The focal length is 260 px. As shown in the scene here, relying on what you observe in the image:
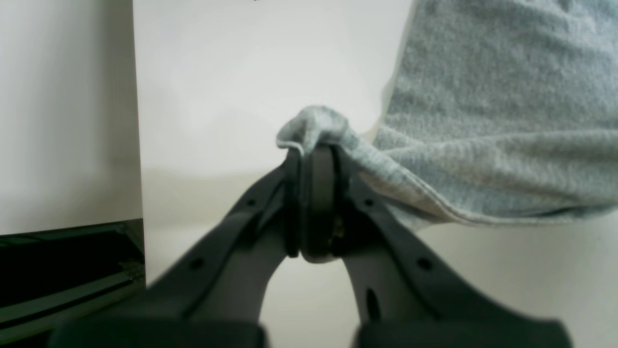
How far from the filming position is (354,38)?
0.24m

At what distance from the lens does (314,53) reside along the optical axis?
24.5 centimetres

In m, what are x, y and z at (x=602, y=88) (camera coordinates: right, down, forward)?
(0.204, -0.063, 0.181)

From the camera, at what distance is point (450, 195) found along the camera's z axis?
189 mm

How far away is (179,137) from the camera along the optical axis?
0.28 metres

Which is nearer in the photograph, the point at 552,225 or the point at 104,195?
the point at 552,225

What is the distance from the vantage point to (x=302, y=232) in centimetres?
9.8

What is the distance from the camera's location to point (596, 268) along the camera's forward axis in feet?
0.61

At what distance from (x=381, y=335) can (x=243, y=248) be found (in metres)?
0.04

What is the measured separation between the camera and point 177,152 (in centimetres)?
27.9

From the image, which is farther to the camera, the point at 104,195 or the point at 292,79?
the point at 104,195

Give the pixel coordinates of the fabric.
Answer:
(318, 125)

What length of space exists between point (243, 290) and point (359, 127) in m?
0.18

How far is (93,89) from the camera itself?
41.2 centimetres

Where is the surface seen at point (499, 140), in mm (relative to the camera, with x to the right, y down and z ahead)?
(129, -25, 181)

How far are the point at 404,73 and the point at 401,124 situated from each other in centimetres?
4.5

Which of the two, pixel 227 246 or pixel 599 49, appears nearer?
pixel 227 246

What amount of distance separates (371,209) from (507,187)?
0.493 feet
